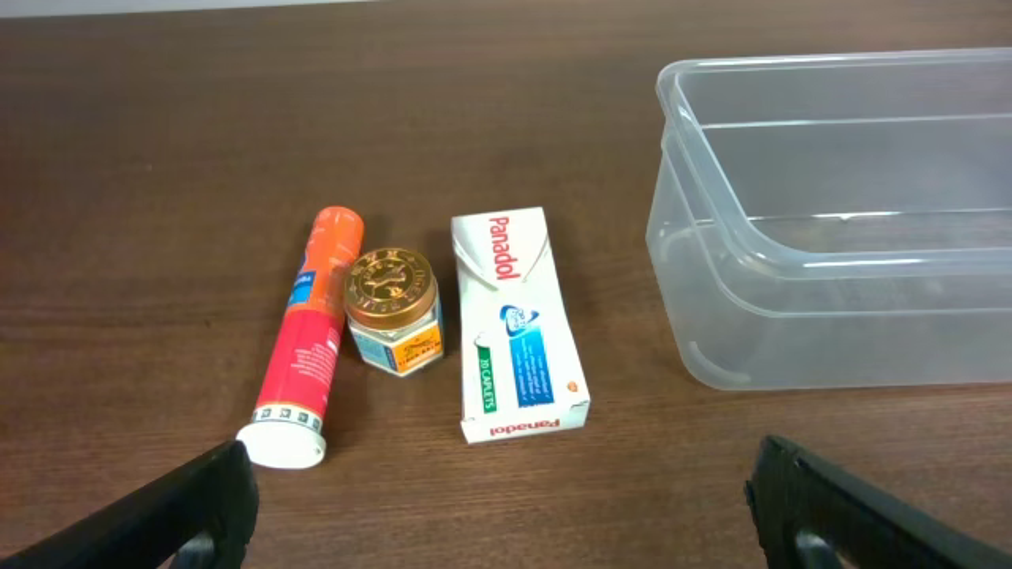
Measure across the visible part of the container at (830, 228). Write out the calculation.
Physical span ≈ 15.4 cm
Opposite edges: (826, 55), (836, 386)
Apparent span = √((836 − 826)² + (386 − 55)²) = 331 px
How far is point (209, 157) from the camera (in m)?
0.37
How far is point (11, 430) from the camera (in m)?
0.23
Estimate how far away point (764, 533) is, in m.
0.09
